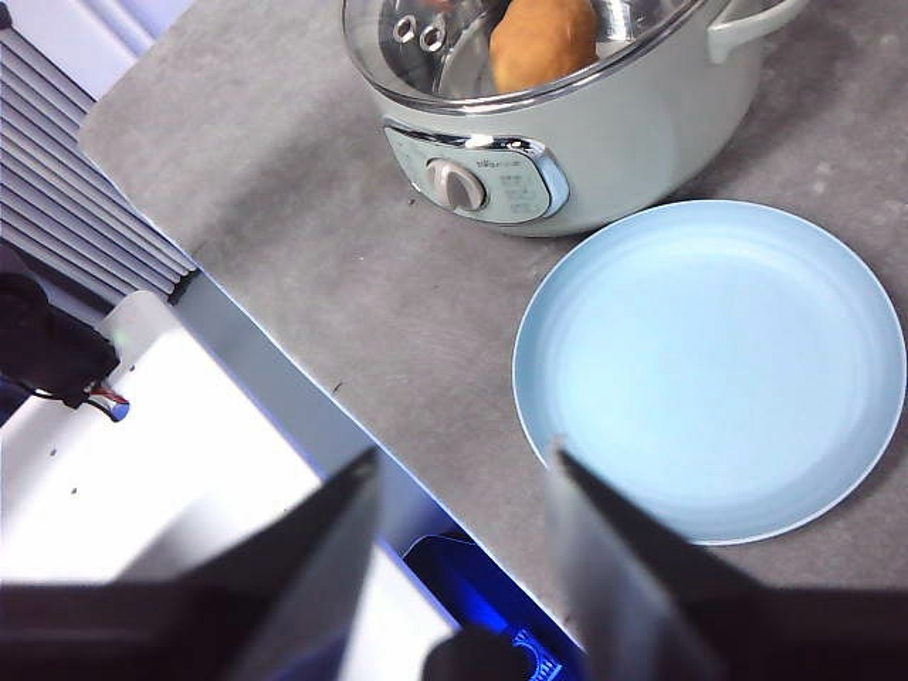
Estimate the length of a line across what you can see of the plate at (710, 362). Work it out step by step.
Real size ≈ 19.8 cm
Edge pixels: (551, 271), (882, 454)
Size in pixels = √((882 − 551)² + (454 − 271)²) = 378 px
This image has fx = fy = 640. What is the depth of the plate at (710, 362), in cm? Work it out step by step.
Depth = focal length × real size ÷ size in pixels = 640 × 19.8 ÷ 378 = 33.5 cm
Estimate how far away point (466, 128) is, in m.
0.342
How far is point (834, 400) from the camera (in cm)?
33.1
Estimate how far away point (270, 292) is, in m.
0.523
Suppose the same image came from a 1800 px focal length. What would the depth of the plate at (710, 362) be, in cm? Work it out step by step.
Depth = focal length × real size ÷ size in pixels = 1800 × 19.8 ÷ 378 = 94.3 cm
